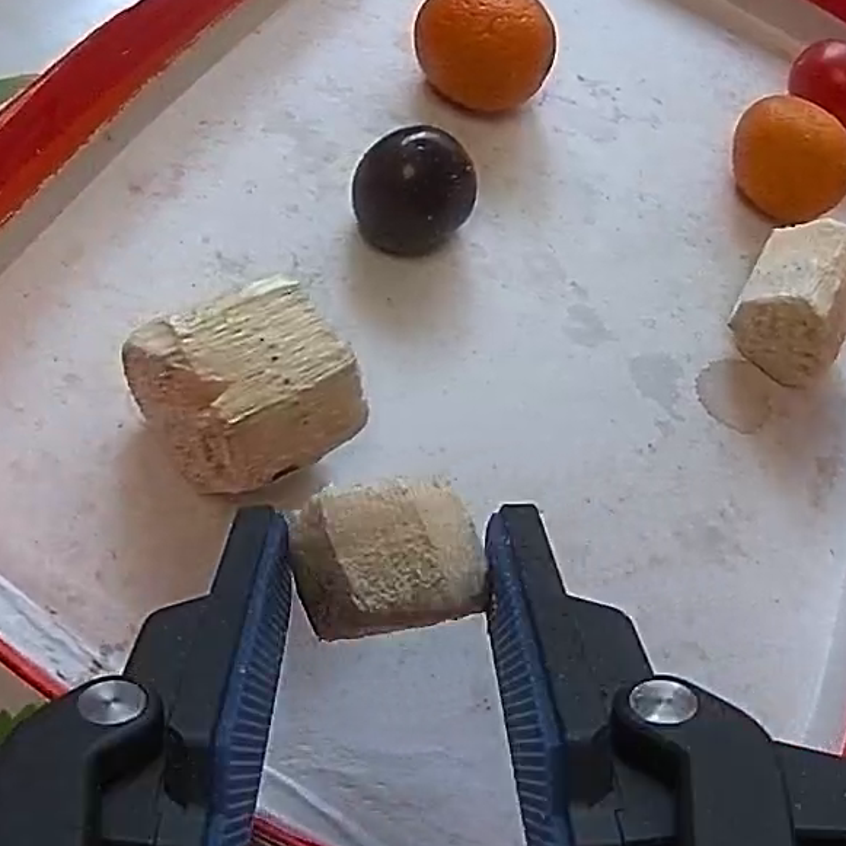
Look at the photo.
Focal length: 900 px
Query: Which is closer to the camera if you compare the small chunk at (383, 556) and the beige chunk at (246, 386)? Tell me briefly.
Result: It looks like the small chunk is nearer.
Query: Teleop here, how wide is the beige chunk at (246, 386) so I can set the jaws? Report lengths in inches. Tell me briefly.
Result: That'd be about 1.4in.
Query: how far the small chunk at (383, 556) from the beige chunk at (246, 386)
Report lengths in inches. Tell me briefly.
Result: Looks like 1.6in.
